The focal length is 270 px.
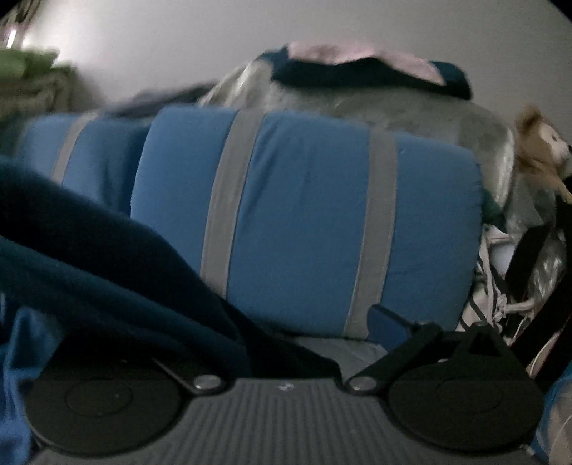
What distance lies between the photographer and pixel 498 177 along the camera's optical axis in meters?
0.40

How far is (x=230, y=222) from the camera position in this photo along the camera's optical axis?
35.1 centimetres

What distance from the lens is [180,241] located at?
362mm

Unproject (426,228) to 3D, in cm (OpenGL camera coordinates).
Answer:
(19.2, 2.5, -33.5)

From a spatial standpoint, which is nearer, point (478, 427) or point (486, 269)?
point (478, 427)

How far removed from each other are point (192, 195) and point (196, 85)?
0.925 ft

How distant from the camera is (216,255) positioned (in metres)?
0.36

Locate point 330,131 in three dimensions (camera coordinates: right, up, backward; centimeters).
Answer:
(5.8, 16.2, -34.9)

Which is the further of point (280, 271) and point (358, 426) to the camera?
point (280, 271)

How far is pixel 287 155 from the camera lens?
0.34m

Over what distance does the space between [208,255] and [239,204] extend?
84mm

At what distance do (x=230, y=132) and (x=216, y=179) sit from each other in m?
0.07

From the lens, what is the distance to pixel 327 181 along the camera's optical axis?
341mm

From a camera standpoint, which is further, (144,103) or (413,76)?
(144,103)

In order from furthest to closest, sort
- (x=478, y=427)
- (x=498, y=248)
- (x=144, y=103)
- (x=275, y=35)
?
(x=275, y=35) → (x=144, y=103) → (x=498, y=248) → (x=478, y=427)

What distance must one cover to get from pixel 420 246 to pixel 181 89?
53.5 cm

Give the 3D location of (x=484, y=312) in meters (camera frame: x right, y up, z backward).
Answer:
(0.305, -0.104, -0.320)

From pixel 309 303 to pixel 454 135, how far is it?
1.374 feet

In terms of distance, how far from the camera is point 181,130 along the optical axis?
36.5 cm

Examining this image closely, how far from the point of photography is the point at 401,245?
338 mm

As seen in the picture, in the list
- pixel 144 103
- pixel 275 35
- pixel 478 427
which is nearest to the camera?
pixel 478 427

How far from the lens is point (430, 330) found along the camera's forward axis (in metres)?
0.08

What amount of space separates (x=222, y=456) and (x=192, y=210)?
356mm
